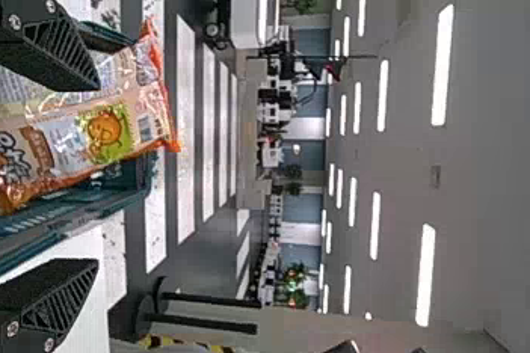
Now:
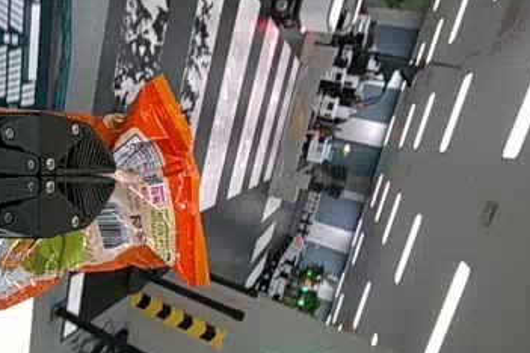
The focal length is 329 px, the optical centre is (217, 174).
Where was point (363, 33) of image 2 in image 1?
[285, 41]
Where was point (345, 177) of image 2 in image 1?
[299, 174]
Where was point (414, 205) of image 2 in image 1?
[369, 184]
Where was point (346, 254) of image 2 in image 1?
[319, 245]
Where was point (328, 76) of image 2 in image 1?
[264, 85]
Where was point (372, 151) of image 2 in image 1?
[318, 145]
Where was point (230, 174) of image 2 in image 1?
[201, 197]
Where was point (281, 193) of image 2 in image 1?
[248, 204]
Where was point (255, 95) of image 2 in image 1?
[207, 117]
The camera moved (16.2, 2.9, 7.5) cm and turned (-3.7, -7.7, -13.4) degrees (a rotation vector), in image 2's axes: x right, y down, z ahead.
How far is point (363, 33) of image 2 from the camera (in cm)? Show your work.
Same point in image 1: (285, 41)
Lens distortion: small
Corrected for the turn = (285, 41) rotated by (3.7, 7.7, 13.4) degrees = (369, 35)
Parallax in x = 369 - 363 = 6 px, too small to triangulate
Depth ≈ 789.6 cm
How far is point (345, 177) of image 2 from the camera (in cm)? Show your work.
Same point in image 1: (299, 174)
Lens distortion: small
Corrected for the turn = (299, 174) rotated by (3.7, 7.7, 13.4) degrees = (348, 178)
Parallax in x = 348 - 345 = 3 px, too small to triangulate
Depth ≈ 1389.6 cm
